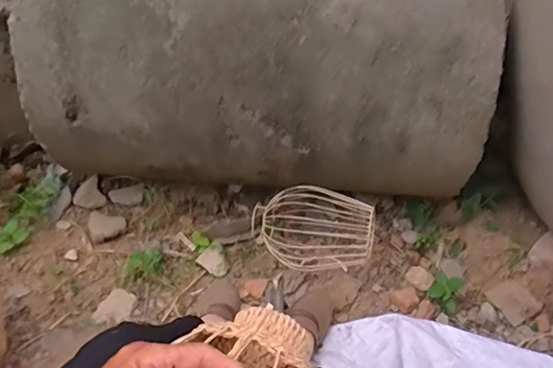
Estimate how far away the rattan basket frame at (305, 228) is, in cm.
105.4
